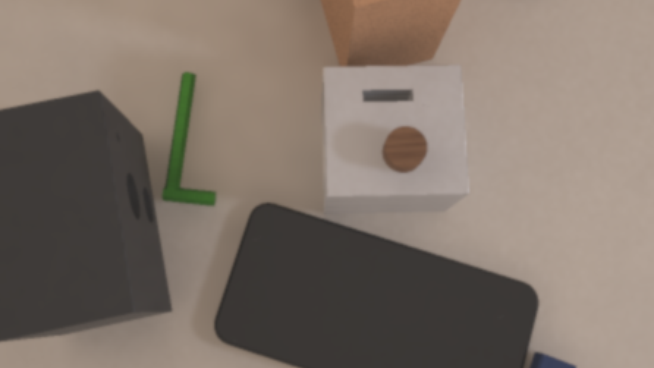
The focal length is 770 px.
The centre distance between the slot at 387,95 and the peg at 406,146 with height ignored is 2.6 centimetres.
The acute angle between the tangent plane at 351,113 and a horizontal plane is 0°.
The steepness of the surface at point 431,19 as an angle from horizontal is 90°.
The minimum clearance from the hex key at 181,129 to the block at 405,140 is 5.4 centimetres.
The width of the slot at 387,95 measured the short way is 0.6 centimetres.
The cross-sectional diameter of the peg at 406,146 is 1.8 centimetres.
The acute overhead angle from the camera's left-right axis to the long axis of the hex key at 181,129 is 84°.
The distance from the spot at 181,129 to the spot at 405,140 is 12.7 centimetres.
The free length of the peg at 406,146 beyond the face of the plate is 1.2 centimetres.
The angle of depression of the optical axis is 81°.
